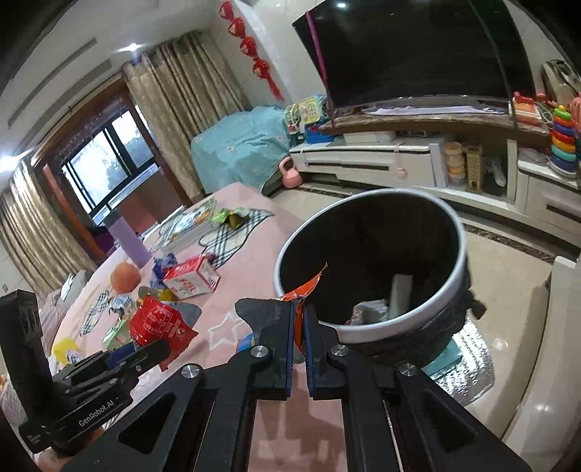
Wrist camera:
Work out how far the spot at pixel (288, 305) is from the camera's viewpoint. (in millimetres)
113 mm
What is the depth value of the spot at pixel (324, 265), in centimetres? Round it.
31 cm
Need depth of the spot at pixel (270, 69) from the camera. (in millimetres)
1445 mm
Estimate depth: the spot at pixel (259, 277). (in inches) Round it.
11 in
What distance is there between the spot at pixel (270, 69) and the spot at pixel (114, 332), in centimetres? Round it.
204 cm
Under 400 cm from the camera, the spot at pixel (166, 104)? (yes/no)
yes
